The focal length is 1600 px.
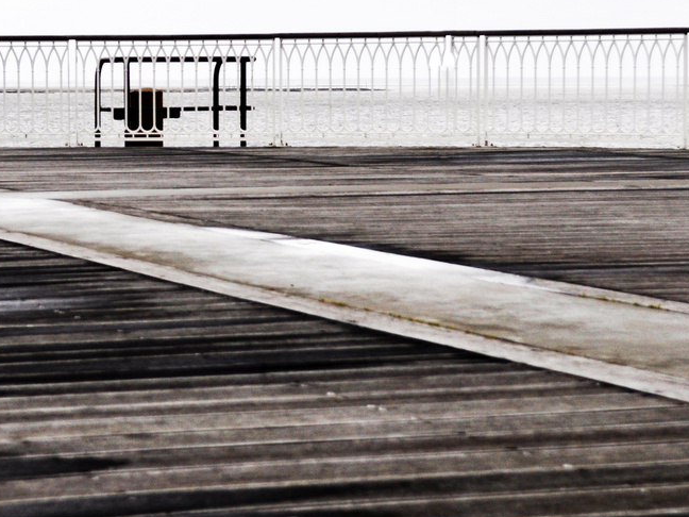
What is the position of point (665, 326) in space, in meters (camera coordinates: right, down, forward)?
(1.00, 0.21, 5.13)

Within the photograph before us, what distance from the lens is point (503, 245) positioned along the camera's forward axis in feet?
25.0

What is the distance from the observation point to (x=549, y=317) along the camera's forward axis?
526 cm

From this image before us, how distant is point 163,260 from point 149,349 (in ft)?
7.35

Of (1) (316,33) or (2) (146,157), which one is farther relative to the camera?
(1) (316,33)

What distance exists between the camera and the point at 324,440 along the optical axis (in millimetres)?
3475

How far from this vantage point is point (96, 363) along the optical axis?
440 cm

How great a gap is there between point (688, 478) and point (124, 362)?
5.80 ft

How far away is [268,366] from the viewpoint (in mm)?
4365

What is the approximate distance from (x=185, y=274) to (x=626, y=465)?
10.8 feet

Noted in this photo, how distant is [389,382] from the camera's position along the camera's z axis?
4167mm

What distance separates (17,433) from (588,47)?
50.8 ft

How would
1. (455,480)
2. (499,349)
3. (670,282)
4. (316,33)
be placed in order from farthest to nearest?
(316,33), (670,282), (499,349), (455,480)

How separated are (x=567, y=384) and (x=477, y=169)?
9.72 metres

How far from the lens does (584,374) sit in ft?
14.0

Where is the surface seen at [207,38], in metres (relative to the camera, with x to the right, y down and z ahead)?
(-1.69, -2.72, 19.71)

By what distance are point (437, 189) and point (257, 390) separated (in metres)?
7.34

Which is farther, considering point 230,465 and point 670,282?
point 670,282

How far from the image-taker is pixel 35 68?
20.7 metres

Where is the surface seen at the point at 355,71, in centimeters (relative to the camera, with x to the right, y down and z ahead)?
(14, -237, 2038)

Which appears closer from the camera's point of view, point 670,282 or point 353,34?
point 670,282

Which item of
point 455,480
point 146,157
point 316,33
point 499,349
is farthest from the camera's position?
point 316,33

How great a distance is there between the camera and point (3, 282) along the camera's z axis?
6.14 m
